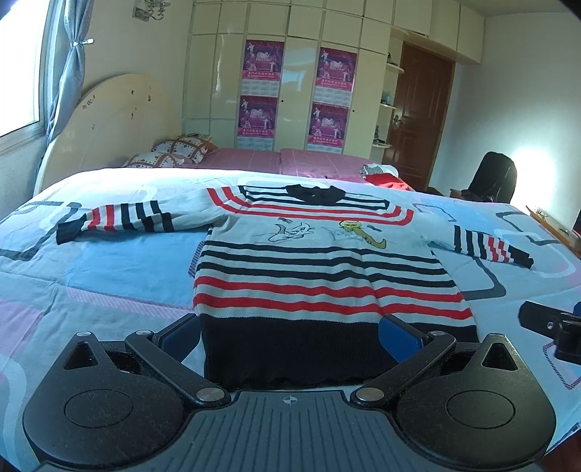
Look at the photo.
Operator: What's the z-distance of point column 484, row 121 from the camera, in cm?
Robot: around 248.4 cm
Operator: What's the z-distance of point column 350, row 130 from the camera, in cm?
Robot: around 280.1 cm
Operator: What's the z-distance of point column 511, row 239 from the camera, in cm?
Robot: around 65.7 cm
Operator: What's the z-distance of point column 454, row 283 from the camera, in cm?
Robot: around 42.4 cm
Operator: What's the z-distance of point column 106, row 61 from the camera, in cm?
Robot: around 99.4 cm
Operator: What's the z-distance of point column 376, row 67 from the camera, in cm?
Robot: around 237.8 cm
